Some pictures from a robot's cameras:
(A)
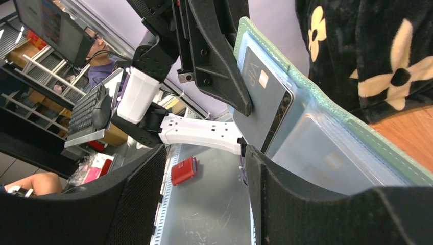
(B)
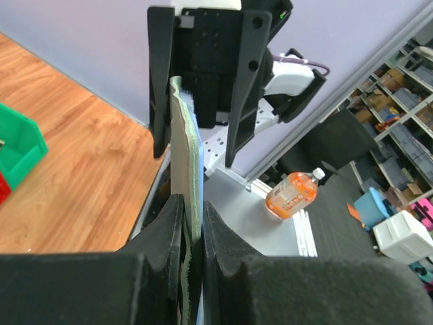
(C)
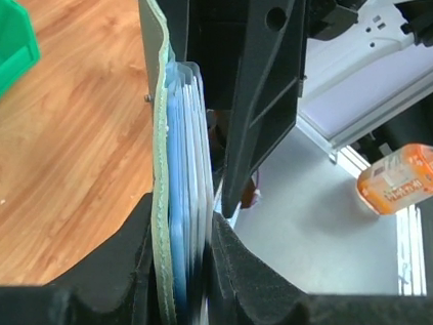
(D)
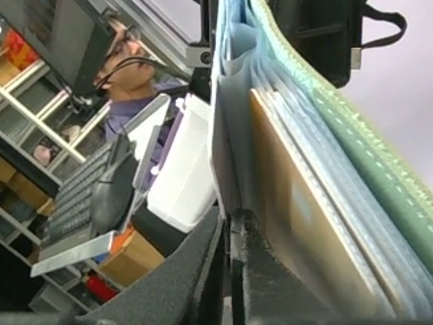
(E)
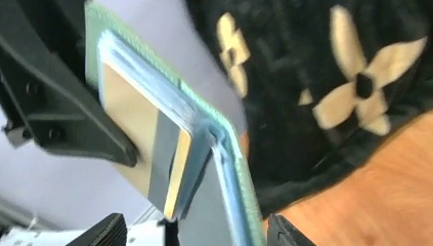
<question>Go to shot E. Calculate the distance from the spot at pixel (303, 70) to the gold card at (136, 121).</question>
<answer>The straight-line distance between the spot at pixel (303, 70) and the gold card at (136, 121) is 356 mm.</answer>
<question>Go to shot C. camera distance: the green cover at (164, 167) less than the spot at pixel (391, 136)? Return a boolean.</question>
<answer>True</answer>
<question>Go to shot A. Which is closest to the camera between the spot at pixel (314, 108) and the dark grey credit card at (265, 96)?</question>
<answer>For the spot at pixel (314, 108) versus the dark grey credit card at (265, 96), closer to the camera is the spot at pixel (314, 108).</answer>
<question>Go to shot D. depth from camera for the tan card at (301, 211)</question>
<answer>From where the picture was taken, the tan card at (301, 211) is about 109 mm away.</answer>
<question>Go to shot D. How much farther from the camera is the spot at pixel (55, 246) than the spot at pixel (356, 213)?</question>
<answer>The front-to-back separation from the spot at pixel (356, 213) back to the spot at pixel (55, 246) is 745 mm.</answer>
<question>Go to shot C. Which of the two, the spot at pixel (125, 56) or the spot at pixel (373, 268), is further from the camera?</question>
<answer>Between the spot at pixel (125, 56) and the spot at pixel (373, 268), the more distant from the lens is the spot at pixel (373, 268).</answer>
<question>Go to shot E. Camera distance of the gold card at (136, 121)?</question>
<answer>The image puts the gold card at (136, 121) at a depth of 202 mm.</answer>
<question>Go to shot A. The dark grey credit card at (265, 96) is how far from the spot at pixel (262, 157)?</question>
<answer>The real-world distance between the spot at pixel (262, 157) and the dark grey credit card at (265, 96) is approximately 54 mm.</answer>
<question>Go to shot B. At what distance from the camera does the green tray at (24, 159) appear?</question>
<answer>In camera coordinates, the green tray at (24, 159) has a depth of 484 mm.</answer>
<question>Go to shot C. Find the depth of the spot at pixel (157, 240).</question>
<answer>The spot at pixel (157, 240) is at a depth of 102 mm.</answer>
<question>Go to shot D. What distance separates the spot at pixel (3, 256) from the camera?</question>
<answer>The distance between the camera and the spot at pixel (3, 256) comes out to 4642 mm.</answer>
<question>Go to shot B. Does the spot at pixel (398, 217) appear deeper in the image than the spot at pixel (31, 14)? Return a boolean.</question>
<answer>True</answer>
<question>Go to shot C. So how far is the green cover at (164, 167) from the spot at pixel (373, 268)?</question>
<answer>A string stretched from the green cover at (164, 167) to the spot at pixel (373, 268) would measure 814 mm.</answer>
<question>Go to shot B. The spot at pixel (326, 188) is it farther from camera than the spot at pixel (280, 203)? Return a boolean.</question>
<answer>True</answer>
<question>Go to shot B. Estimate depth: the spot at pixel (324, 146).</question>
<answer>The distance between the lens and the spot at pixel (324, 146) is 2698 mm.</answer>
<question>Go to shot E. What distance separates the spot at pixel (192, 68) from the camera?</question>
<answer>The z-distance from the camera to the spot at pixel (192, 68) is 763 mm.</answer>
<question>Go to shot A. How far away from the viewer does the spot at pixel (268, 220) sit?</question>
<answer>From the lens, the spot at pixel (268, 220) is about 85 mm away.</answer>
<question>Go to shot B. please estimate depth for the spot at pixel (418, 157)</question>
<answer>Along the camera's viewing axis, the spot at pixel (418, 157) is 4337 mm out.</answer>
